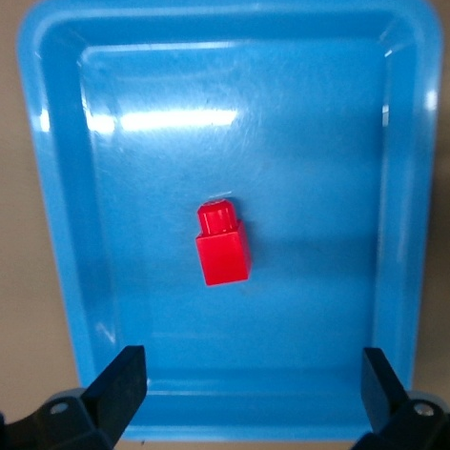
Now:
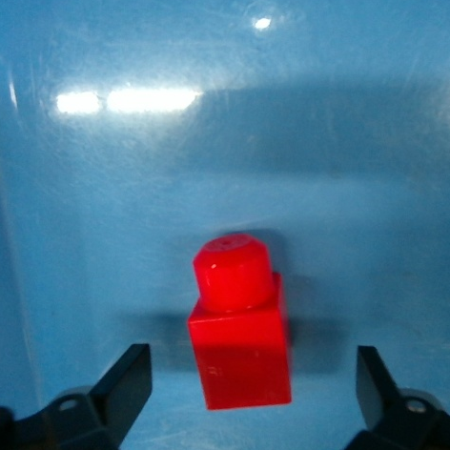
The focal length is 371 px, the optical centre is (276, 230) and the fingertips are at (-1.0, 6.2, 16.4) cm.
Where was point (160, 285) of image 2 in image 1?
[179, 230]
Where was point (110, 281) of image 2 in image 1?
[153, 230]
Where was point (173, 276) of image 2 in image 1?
[186, 225]
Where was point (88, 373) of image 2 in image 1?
[143, 286]
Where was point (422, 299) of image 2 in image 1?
[317, 231]
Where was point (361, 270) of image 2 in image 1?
[284, 216]
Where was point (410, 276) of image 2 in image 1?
[309, 219]
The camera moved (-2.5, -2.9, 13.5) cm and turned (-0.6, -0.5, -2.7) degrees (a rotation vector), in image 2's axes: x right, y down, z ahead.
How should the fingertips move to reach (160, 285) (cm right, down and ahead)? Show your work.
Match in image 1: (179, 230)
Lens distortion: small
Corrected for the turn = (179, 230) rotated by (0.6, 0.5, 2.7) degrees = (183, 222)
Parallax in y = 222 - 285 = -63 px
Pixels from centre = 222 - 230 = -8 px
Depth = (focal length * move down - pixels from centre * move ahead) / parallax = (371 * (-2.9) - (-8) * 13.5) / (-63) = (-1075.9 - (-108)) / (-63) = -967.9 / (-63) = 15.4 cm
Right of the camera = (x - centre x) * depth / focal length = (160 - 276) * 15.4 / 371 = -4.8 cm
Down from the camera = (y - centre y) * depth / focal length = (285 - 230) * 15.4 / 371 = 2.3 cm
From the fingertips = (right, down, depth) - fingertips = (-4.8, 2.3, 15.4) - (-1.0, 6.2, 16.4) = (-3.8, -3.9, -1.0) cm
Between the fingers? no
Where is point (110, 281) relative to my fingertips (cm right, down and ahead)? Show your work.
Match in image 1: (153, 230)
Lens distortion: small
Corrected for the turn = (153, 230) rotated by (0.6, 0.5, 2.7) degrees = (157, 220)
Parallax in y = 220 - 281 = -61 px
Pixels from centre = 220 - 230 = -10 px
Depth = (focal length * move down - pixels from centre * move ahead) / parallax = (371 * (-2.9) - (-10) * 13.5) / (-61) = (-1075.9 - (-135)) / (-61) = -940.9 / (-61) = 15.4 cm
Right of the camera = (x - centre x) * depth / focal length = (110 - 276) * 15.4 / 371 = -6.9 cm
Down from the camera = (y - centre y) * depth / focal length = (281 - 230) * 15.4 / 371 = 2.1 cm
From the fingertips = (right, down, depth) - fingertips = (-6.9, 2.1, 15.4) - (-1.0, 6.2, 16.4) = (-5.9, -4.1, -1.0) cm
Between the fingers? no
